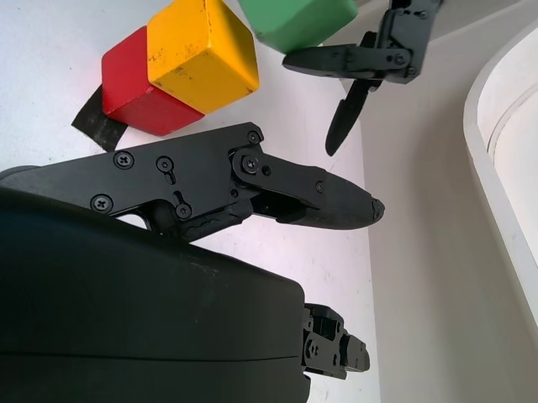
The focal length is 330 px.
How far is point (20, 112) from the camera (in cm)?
17.3
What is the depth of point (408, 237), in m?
0.870
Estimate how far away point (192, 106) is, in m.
0.221
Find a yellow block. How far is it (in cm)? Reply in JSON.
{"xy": [200, 46], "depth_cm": 17.6}
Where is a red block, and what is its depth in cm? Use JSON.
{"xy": [133, 102], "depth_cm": 20.6}
